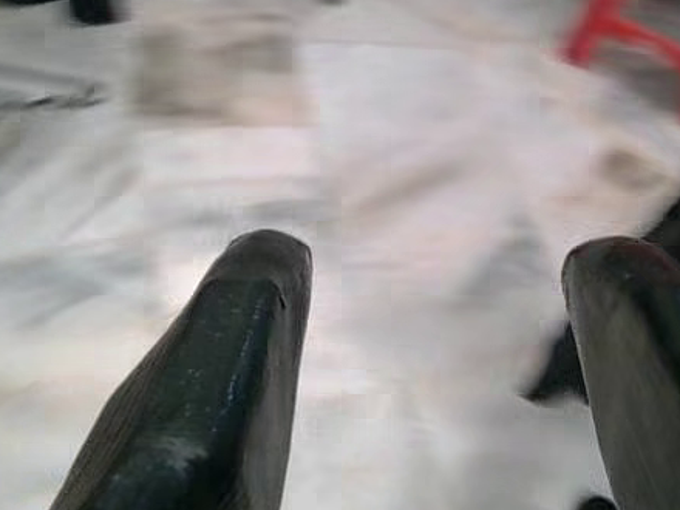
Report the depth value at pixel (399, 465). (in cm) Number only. 84.2
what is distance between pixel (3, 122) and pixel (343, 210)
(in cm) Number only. 59.1
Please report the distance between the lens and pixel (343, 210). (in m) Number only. 0.996
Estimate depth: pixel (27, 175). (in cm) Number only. 102.6
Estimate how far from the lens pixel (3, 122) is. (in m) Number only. 1.079
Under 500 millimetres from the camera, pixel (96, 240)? No
